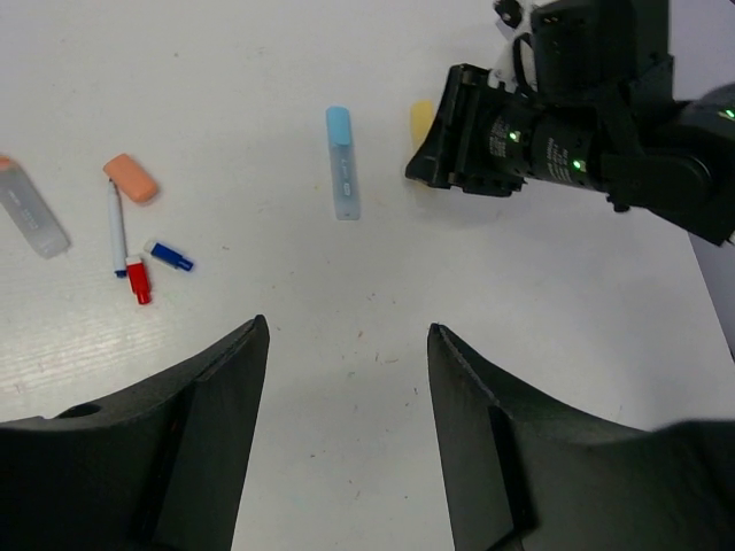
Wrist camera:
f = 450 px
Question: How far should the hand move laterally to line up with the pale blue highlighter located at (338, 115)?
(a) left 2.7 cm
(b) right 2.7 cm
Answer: a

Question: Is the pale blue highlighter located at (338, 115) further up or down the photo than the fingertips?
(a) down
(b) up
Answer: b

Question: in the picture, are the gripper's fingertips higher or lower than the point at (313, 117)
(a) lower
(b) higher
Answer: a

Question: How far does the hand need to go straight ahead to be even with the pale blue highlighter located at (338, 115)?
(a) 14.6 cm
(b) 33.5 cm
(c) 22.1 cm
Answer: b

